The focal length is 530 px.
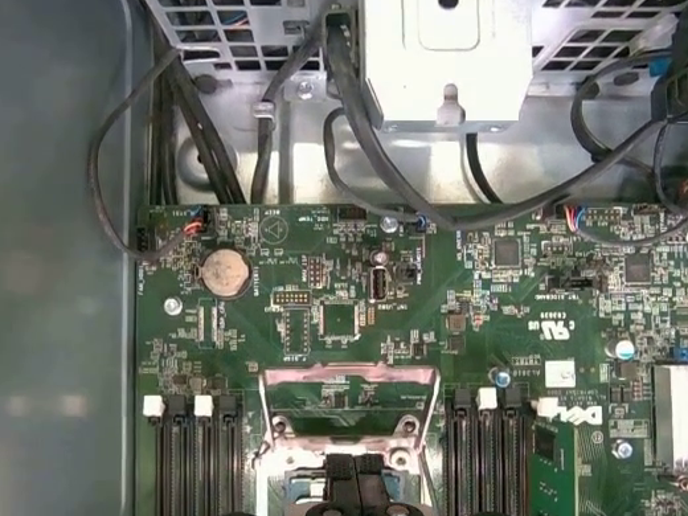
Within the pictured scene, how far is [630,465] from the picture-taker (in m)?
0.23

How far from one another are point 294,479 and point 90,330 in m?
0.10

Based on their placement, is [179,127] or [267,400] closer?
[267,400]

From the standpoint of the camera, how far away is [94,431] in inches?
7.40

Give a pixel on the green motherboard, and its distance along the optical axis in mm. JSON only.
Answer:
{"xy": [302, 295], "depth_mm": 228}

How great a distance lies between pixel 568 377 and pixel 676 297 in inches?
2.38

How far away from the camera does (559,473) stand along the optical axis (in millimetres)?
200

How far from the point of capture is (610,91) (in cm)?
25.8

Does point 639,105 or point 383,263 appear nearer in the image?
point 383,263

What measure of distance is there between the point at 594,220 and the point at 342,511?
0.594ft

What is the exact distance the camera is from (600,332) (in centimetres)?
23.2

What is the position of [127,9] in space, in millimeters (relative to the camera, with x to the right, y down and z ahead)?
(-93, -106, 223)

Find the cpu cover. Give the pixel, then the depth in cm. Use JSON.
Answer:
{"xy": [289, 434], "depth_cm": 21.9}

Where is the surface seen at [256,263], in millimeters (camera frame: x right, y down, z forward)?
(-38, 3, 228)

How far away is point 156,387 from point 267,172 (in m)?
0.11

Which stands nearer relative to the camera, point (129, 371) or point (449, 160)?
point (129, 371)

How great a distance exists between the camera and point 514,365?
0.23 m

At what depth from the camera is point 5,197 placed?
0.13 m

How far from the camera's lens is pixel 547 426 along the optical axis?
0.21m
